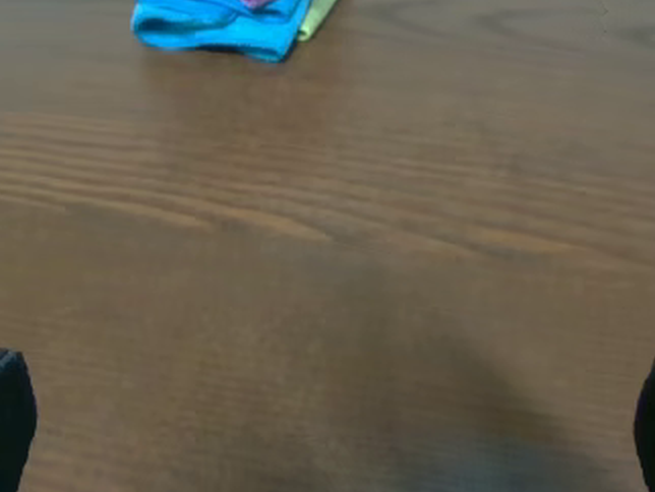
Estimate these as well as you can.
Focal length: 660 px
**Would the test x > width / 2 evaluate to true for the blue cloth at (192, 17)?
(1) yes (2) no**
(2)

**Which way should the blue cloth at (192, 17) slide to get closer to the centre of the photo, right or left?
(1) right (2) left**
(1)

